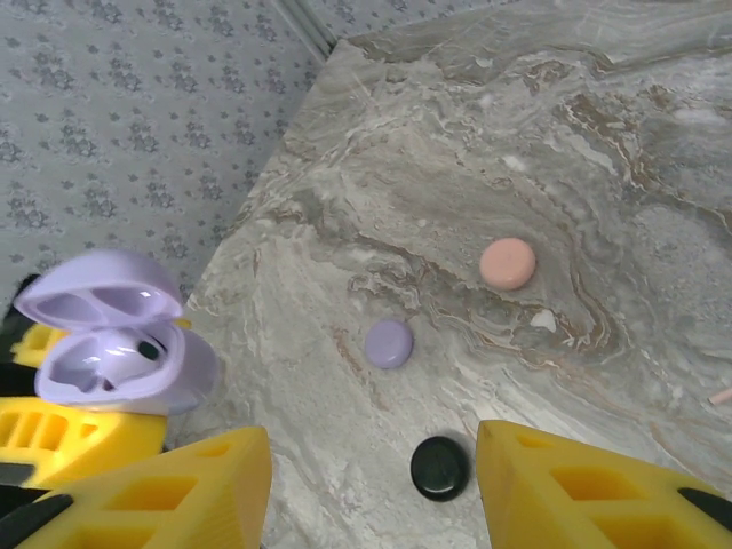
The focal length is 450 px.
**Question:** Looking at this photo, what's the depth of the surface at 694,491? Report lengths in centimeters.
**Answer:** 6.2

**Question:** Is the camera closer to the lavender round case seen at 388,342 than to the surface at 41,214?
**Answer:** yes

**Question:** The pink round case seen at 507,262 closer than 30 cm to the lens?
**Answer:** no

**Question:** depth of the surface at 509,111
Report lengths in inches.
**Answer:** 19.8

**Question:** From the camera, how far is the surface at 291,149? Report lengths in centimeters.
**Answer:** 72.8

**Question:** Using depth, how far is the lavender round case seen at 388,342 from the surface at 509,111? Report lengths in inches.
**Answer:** 11.6

